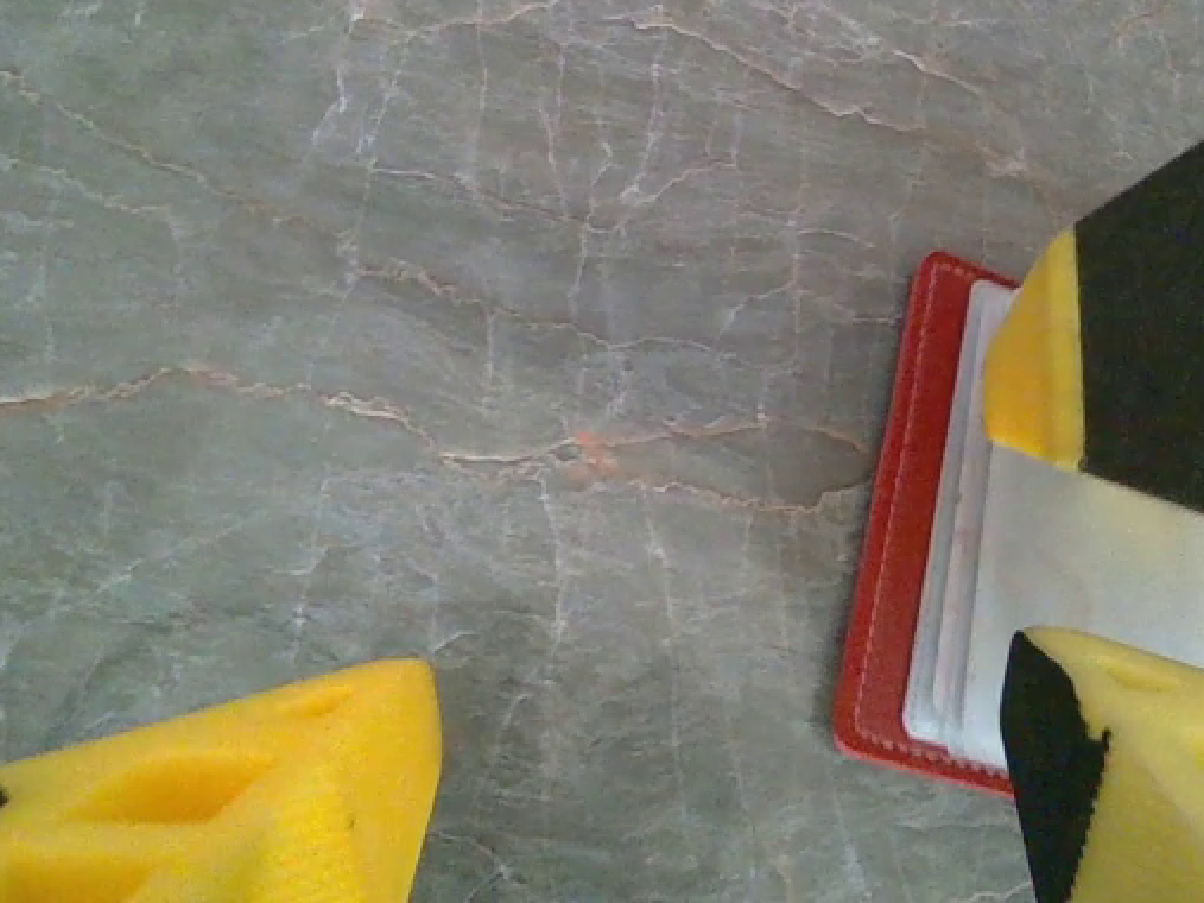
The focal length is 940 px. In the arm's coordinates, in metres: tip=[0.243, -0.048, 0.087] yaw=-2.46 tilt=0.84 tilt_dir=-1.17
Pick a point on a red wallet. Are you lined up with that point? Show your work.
Red wallet: pixel (886, 604)
Where the gripper would land if lowered vertically: (598, 677)
Gap right in the picture: about 0.054 m
Gap up in the picture: about 0.013 m
Picture right, in the arm's axes = (cos(yaw), sin(yaw)) = (cos(-2.46), sin(-2.46)) = (-0.777, -0.630)
Picture up, in the arm's axes = (-sin(yaw), cos(yaw)) = (0.630, -0.777)
Move = gap right * picture right + gap up * picture up = 0.054 * (-0.777, -0.630) + 0.013 * (0.630, -0.777) = (-0.034, -0.044) m
Target = tip + move = (0.243, -0.048) + (-0.034, -0.044) = (0.209, -0.092) m
Length of the move = sqrt((-0.034)^2 + (-0.044)^2) = 0.056 m
Lined up (within 0.02 m)? 0.056 >= 0.02, so no
